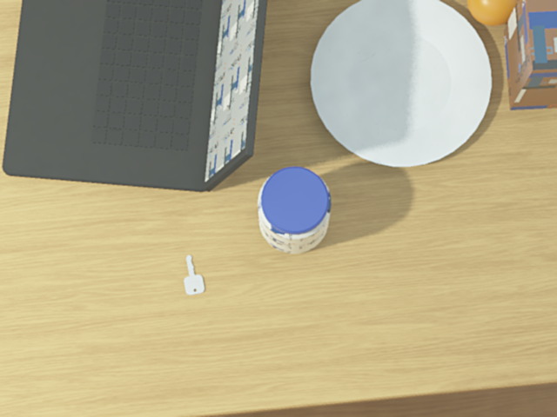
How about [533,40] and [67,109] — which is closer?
[533,40]

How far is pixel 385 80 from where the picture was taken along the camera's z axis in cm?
191.6

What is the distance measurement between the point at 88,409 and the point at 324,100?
0.45m

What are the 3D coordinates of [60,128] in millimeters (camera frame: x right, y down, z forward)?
(-252, -93, 1897)

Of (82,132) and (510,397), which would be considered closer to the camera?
(82,132)

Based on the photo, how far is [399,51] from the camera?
1923mm

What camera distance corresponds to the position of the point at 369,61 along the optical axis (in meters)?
1.92

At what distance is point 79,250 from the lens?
1.88 meters

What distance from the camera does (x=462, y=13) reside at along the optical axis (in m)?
1.94

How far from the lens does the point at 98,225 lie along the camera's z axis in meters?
1.89

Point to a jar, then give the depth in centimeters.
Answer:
[294,209], 176.4 centimeters

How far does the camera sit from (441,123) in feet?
6.24

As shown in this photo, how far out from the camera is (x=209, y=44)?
75.44 inches

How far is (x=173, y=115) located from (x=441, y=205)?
0.33 meters

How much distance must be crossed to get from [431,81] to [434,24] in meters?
0.07

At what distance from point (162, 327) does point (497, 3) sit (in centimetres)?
53.4

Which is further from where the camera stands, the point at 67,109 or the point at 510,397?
the point at 510,397

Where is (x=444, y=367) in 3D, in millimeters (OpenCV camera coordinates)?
(188, 180, 1857)
